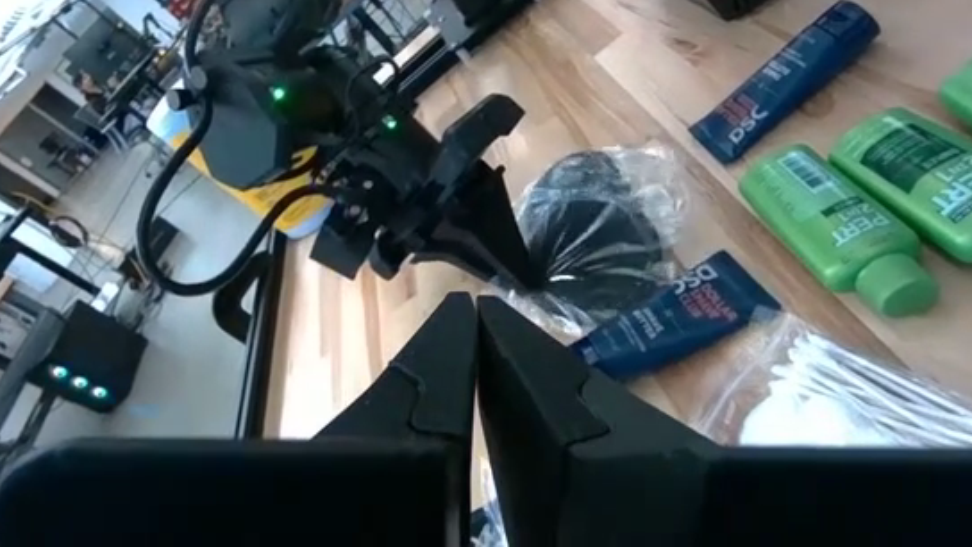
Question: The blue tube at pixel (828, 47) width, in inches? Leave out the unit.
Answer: 1.2

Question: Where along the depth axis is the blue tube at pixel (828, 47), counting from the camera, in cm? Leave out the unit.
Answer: 31.5

